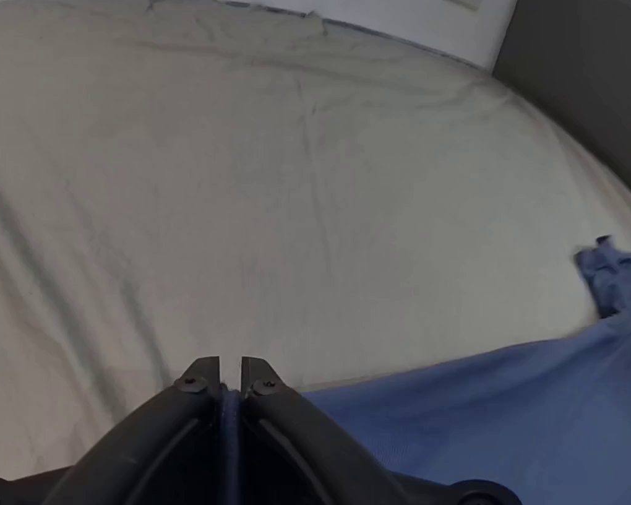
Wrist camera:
Question: Identify the one closer to the camera: the spot at <184, 11> or the spot at <165, 167>. Answer in a sentence.
Answer: From the camera's viewpoint, the closer of the spot at <184, 11> and the spot at <165, 167> is the spot at <165, 167>.

Question: Is the spot at <273, 403> nearer than 10 centimeters to the camera or not? Return a boolean.
Answer: true

Question: Tell me if the spot at <198, 410> is beyond 10 centimeters from the camera. Return a boolean.
Answer: false

Question: For the log: distance between the spot at <198, 410> and the spot at <165, 167>? Give it in cm. Answer in a sentence.
Answer: Between the spot at <198, 410> and the spot at <165, 167>, the distance is 26.6 centimeters.

Question: From the camera, how far is the spot at <406, 155>? Give it in cm. Use a full sentence.
Answer: The distance from the camera to the spot at <406, 155> comes out to 44.0 centimeters.

